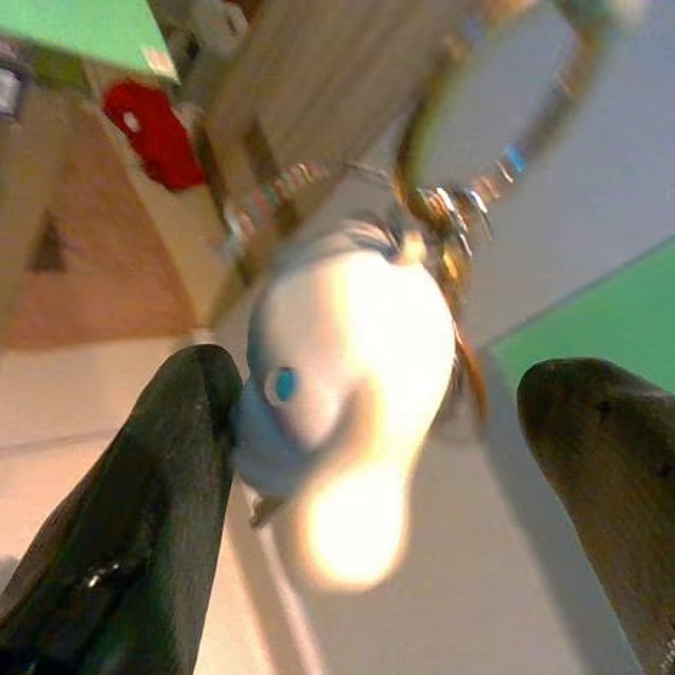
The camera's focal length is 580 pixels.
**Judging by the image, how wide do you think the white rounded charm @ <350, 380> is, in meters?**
0.028 m

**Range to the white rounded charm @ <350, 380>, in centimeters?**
7.8 cm

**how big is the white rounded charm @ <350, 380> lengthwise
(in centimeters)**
5.2 cm

